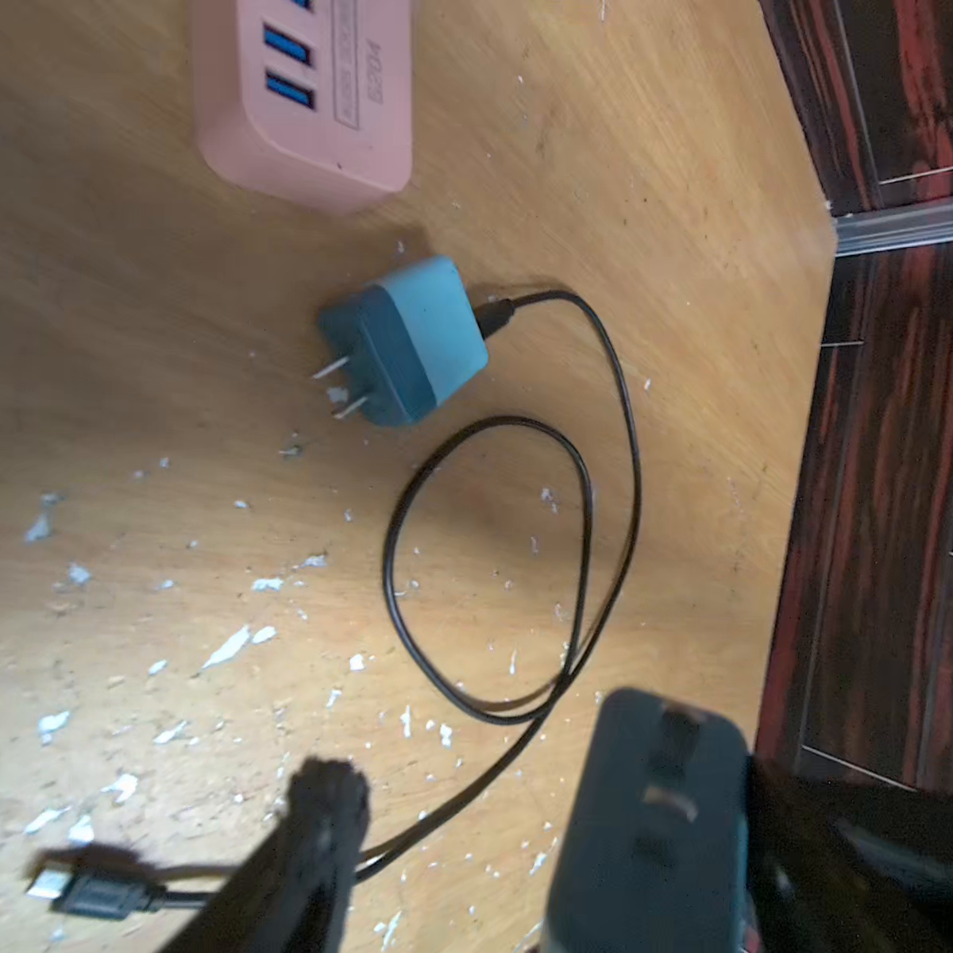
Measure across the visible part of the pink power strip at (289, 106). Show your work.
Real size: about 5.5 cm
Edge pixels: (195, 106), (410, 106)
Size in the image = 410 - 195 = 215 px
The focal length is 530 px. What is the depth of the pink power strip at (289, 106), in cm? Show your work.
Depth = focal length * real size / size in the image = 530 * 5.5 / 215 = 13.6 cm
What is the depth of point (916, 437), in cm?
58.7
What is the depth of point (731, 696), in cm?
52.3
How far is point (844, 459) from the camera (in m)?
0.624
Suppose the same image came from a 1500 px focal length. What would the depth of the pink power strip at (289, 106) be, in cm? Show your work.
Depth = focal length * real size / size in the image = 1500 * 5.5 / 215 = 38.4 cm
